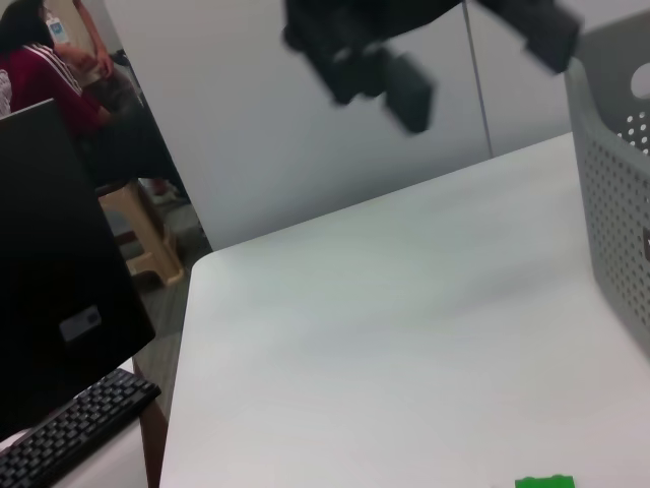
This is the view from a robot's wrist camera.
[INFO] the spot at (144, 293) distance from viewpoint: 235 cm
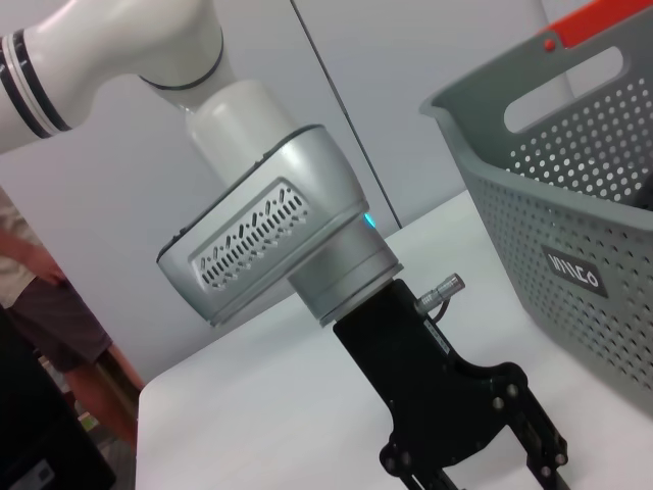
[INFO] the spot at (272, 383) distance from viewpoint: 61 cm
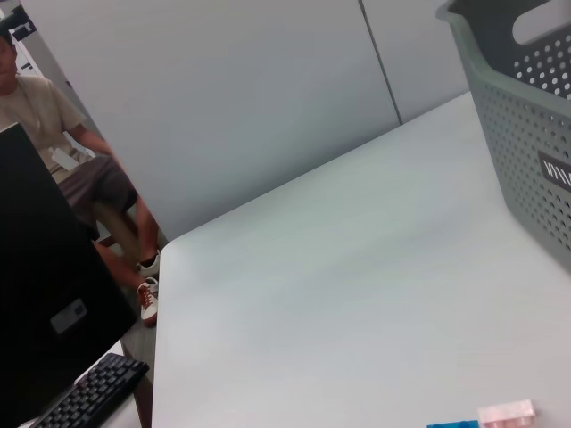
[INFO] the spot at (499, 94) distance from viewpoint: 37 cm
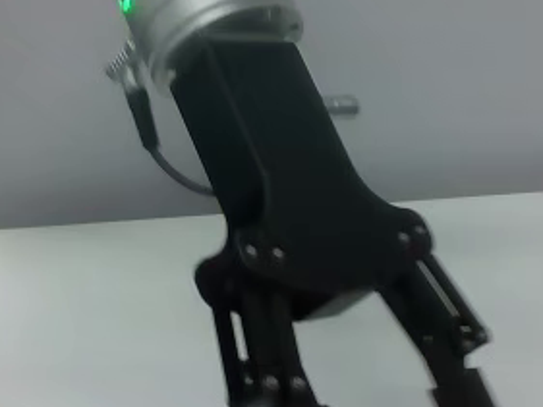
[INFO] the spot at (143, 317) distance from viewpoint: 62 cm
